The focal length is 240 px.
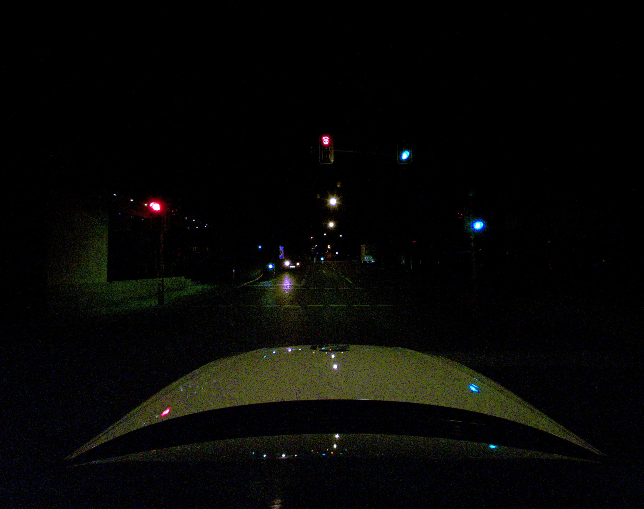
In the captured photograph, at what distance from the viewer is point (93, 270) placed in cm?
692

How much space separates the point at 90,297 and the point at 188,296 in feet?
8.92

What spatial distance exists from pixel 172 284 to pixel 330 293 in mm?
6791

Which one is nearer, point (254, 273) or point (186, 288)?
point (186, 288)

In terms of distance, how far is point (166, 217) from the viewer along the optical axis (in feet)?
25.7

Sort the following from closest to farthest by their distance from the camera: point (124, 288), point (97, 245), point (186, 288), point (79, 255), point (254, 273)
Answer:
point (79, 255) → point (97, 245) → point (124, 288) → point (186, 288) → point (254, 273)

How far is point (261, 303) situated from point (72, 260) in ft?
16.4

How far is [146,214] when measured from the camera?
29.3 ft

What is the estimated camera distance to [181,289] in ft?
35.1

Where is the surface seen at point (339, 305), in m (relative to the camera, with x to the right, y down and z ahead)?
(0.39, 1.57, 7.34)

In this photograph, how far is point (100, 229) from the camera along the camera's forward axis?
715 centimetres

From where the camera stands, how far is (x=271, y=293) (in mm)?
9825

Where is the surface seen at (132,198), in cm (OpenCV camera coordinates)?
(-558, -155, 694)

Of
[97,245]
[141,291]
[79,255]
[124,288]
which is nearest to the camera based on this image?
[79,255]

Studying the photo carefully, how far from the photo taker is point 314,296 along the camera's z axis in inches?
355

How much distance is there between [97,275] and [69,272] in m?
0.75

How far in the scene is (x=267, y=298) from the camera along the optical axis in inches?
343

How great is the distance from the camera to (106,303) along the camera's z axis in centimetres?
725

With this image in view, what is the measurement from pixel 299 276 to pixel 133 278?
401 inches

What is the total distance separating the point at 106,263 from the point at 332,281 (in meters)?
9.97

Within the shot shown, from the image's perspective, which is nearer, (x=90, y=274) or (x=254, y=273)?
(x=90, y=274)

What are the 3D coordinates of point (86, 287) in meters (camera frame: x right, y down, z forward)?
(-6.67, 0.95, 6.70)
